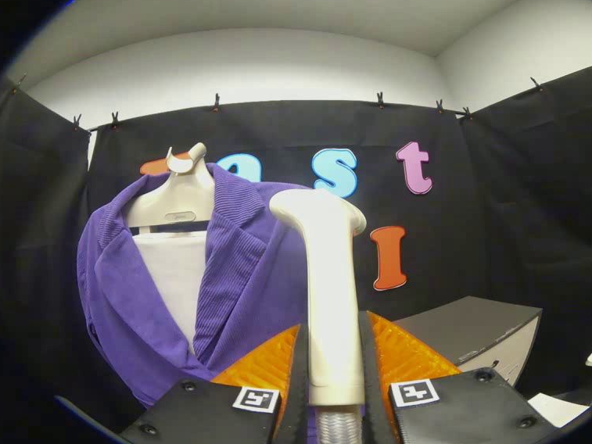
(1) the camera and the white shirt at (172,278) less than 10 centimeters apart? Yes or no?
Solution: No
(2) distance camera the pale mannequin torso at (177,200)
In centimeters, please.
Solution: About 36.5 centimeters
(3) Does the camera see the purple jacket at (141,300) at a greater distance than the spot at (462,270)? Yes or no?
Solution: No
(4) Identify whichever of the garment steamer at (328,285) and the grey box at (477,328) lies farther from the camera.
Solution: The grey box
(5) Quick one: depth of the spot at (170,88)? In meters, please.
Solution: About 1.554 meters
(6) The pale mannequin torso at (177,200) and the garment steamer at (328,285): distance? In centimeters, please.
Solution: About 31.5 centimeters
